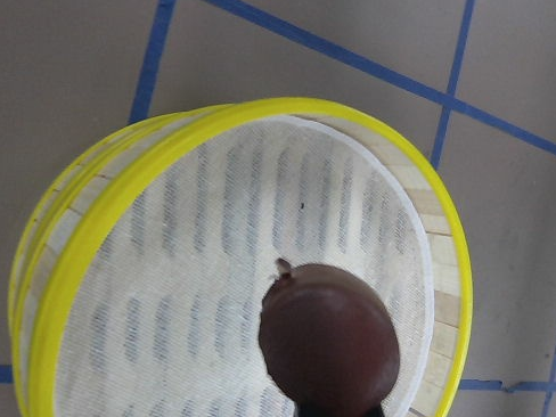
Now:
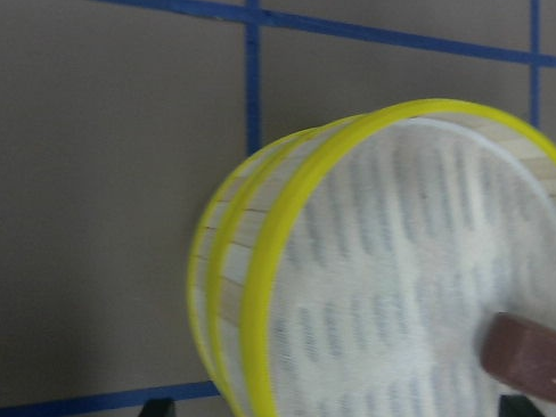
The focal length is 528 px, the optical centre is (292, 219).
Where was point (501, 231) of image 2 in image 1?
[373, 261]
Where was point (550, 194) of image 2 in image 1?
[427, 230]
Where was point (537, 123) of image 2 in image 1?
[437, 164]
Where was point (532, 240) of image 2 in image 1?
[401, 277]
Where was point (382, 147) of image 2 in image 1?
[267, 142]
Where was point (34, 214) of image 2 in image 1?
out of view
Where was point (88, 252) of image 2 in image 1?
out of view
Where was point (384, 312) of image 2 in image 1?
[230, 320]
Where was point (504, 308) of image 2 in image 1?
hidden
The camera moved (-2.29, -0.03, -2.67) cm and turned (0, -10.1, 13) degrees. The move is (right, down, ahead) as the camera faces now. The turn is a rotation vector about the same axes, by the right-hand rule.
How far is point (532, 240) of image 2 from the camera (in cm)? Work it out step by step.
Same point in image 1: (401, 277)
Lens distortion: small
With the camera's turn undone = (401, 277) rotated by (0, 10.1, -13) degrees = (513, 242)
Disparity in x = 513 - 532 = -19 px
Pixels from centre = 513 - 292 = 221 px
Depth = (focal length * move right - pixels from centre * move ahead) / disparity = (528 * (-2.29) - 221 * (-2.67)) / (-19) = (-1209.12 - (-590.07)) / (-19) = -619.05 / (-19) = 32.6 cm
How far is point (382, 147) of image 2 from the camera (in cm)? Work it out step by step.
Same point in image 1: (267, 142)
Lens distortion: small
With the camera's turn undone = (267, 142) rotated by (0, 10.1, -13) degrees = (343, 139)
Disparity in x = 343 - 382 = -39 px
Pixels from centre = 343 - 292 = 51 px
Depth = (focal length * move right - pixels from centre * move ahead) / disparity = (528 * (-2.29) - 51 * (-2.67)) / (-39) = (-1209.12 - (-136.17)) / (-39) = -1072.95 / (-39) = 27.5 cm
